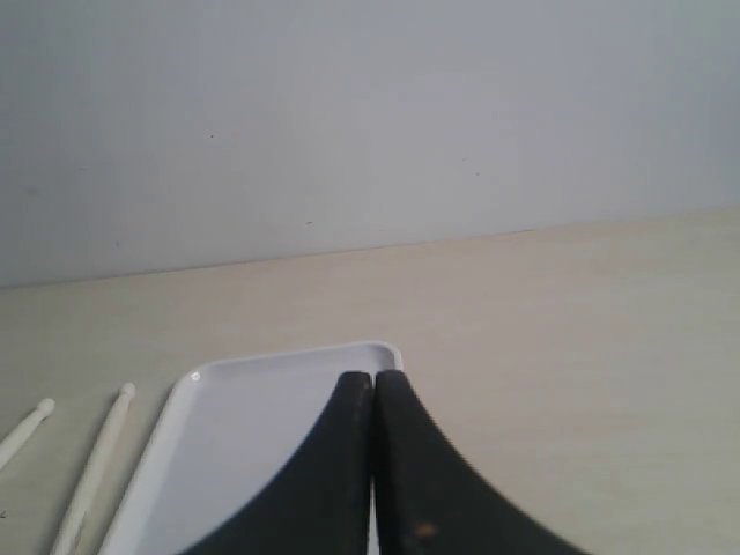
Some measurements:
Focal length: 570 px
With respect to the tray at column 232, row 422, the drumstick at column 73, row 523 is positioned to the left in the frame.
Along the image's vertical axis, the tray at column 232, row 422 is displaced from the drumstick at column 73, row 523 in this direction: up.
